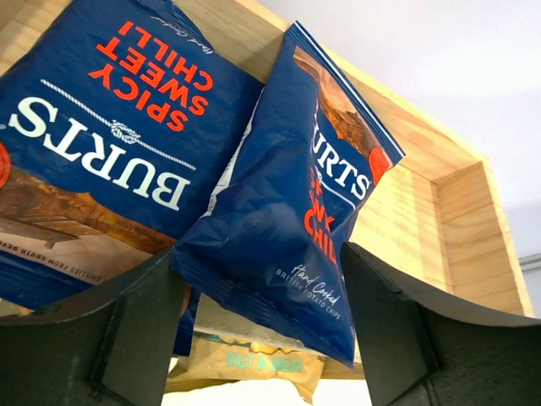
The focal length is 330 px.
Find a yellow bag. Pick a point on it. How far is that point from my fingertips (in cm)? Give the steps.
Where the fingertips would meet: at (267, 249), depth ~ 14.9 cm
Yellow bag: at (218, 359), depth ~ 32.1 cm
Ahead = object depth - fingertip depth = 32.1 - 14.9 = 17.2 cm
Right of the fingertips ~ -5.0 cm
Down from the fingertips ~ 13.1 cm
Total distance = sqrt(ahead**2 + right**2 + down**2) = sqrt(17.2**2 + (-5.0)**2 + 13.1**2) = 22.2 cm
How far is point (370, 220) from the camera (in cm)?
27.4
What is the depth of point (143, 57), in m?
0.179
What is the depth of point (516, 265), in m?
0.265
